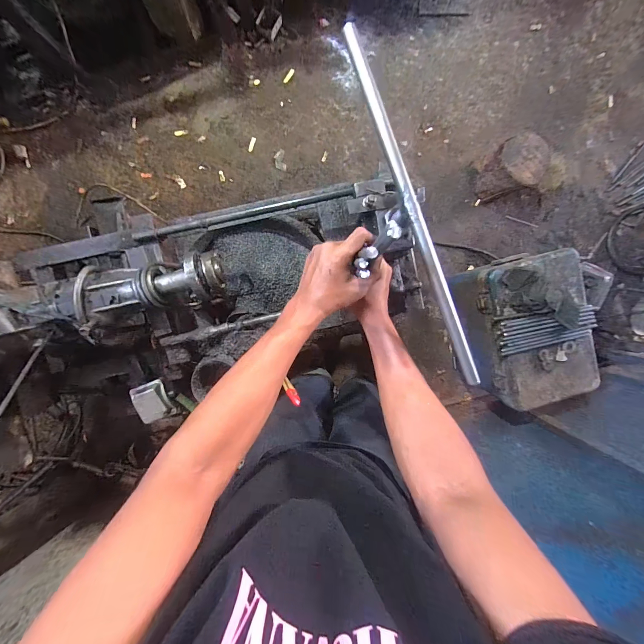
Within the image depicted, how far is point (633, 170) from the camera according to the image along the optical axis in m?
1.373

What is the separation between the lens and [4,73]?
3.560 ft

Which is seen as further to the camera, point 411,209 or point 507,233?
point 507,233

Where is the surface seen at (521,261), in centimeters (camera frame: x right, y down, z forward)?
(67.0, -20.3, 100.1)

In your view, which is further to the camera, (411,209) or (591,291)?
(591,291)

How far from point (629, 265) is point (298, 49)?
1.808 m

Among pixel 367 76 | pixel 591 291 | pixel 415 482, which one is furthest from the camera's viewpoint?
pixel 591 291

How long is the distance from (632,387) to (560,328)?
57.0cm

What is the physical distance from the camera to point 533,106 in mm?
1323

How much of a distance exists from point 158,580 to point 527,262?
1.157m

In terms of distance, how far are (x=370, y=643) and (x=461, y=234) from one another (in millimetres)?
1439

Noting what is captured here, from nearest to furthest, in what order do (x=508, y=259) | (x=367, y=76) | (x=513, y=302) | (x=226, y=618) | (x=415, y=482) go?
(x=226, y=618)
(x=415, y=482)
(x=367, y=76)
(x=513, y=302)
(x=508, y=259)

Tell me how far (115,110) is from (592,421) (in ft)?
7.050

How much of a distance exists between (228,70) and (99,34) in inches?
19.00

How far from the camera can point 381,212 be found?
0.460 m

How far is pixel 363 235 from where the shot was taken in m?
0.380

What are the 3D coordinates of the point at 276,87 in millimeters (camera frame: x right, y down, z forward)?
(-189, -975, 1233)

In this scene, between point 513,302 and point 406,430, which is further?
point 513,302

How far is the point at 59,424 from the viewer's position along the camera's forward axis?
127.4cm

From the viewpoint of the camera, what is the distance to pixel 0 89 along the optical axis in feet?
3.608

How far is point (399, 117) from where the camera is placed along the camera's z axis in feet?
4.213

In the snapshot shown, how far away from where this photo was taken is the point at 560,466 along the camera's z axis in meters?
0.878

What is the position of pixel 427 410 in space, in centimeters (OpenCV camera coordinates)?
(12.6, 10.6, 35.7)
